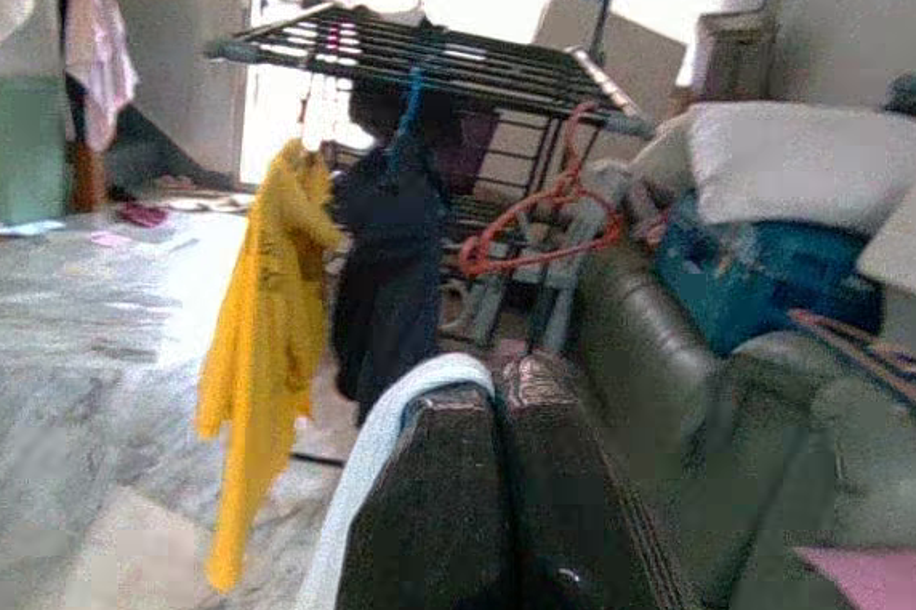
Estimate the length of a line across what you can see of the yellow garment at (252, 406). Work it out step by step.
Actual size ≈ 56.8 cm
Opposite edges: (215, 586), (306, 153)
Apparent size = √((306 - 215)² + (586 - 153)²) = 442 px
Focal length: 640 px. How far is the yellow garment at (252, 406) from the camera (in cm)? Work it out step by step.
Distance = focal length · actual size / apparent size = 640 · 56.8 / 442 = 82.2 cm
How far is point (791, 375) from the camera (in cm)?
98.1
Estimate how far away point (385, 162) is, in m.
0.782
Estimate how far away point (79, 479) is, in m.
1.185
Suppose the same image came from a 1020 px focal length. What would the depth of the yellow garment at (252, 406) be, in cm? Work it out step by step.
Distance = focal length · actual size / apparent size = 1020 · 56.8 / 442 = 131.1 cm
